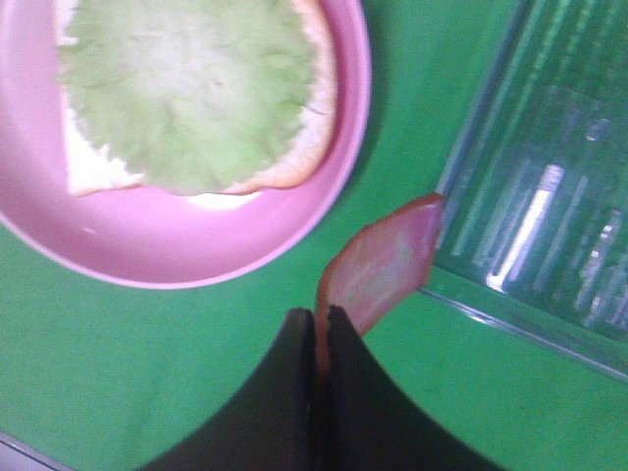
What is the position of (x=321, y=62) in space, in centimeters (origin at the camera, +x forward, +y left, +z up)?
(21.8, -0.3, 6.9)

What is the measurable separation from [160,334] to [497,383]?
183 millimetres

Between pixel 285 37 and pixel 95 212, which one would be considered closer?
pixel 285 37

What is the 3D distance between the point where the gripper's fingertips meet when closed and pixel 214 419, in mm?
51

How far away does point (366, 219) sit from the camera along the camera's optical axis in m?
0.253

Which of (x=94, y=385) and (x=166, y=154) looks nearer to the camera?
(x=166, y=154)

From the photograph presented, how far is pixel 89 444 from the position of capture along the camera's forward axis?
28.7 cm

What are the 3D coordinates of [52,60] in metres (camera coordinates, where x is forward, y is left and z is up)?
(0.248, 0.131, 0.079)

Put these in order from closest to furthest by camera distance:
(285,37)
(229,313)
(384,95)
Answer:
1. (285,37)
2. (384,95)
3. (229,313)

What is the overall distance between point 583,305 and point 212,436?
23.7 cm

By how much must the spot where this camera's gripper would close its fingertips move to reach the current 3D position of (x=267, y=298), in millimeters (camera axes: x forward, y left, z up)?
(143, 25, -12)

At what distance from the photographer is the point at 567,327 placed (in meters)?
0.253

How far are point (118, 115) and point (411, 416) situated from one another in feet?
0.674

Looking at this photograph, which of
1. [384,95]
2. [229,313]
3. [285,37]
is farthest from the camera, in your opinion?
[229,313]

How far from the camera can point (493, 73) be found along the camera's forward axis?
0.777 feet

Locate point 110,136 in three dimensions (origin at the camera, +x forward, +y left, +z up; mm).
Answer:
(233, 96, 38)

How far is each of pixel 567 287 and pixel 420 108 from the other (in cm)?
11.7

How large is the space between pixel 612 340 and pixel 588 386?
0.028m

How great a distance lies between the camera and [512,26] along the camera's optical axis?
0.233 m

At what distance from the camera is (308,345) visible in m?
0.098

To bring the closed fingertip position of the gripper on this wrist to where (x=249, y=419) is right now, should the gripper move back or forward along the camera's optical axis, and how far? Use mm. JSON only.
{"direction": "back", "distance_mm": 49}

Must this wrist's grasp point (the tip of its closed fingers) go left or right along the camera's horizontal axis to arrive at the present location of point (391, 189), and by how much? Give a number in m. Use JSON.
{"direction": "right", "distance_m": 0.039}

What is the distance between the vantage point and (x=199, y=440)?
0.066 m

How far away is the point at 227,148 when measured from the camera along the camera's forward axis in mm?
229

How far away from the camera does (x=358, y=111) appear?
0.705 feet

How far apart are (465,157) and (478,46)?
0.172 ft

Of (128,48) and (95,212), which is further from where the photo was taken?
(95,212)
